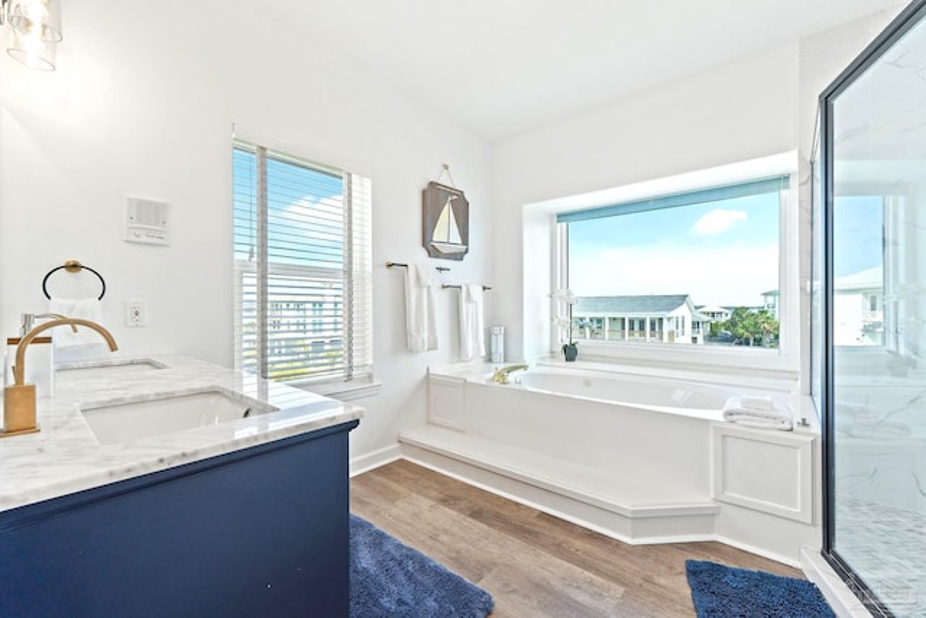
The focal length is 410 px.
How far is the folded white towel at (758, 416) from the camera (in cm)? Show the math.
Edge pixels: (722, 410), (793, 418)
Real size ≈ 32.2 cm
Size in the image = sqrt((793 - 722)^2 + (418 - 410)^2) = 71 px
Depth = focal length * real size / size in the image = 410 * 32.2 / 71 = 185.9 cm
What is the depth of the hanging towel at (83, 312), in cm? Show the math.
Edge pixels: (49, 310), (103, 310)
Real size ≈ 20.3 cm
Size in the image = 103 - 49 = 54 px
Depth = focal length * real size / size in the image = 410 * 20.3 / 54 = 154.1 cm
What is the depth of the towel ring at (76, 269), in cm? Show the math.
Edge pixels: (41, 282), (106, 283)
Real size ≈ 25.3 cm
Size in the image = sqrt((106 - 41)^2 + (283 - 282)^2) = 65 px
Depth = focal length * real size / size in the image = 410 * 25.3 / 65 = 159.6 cm
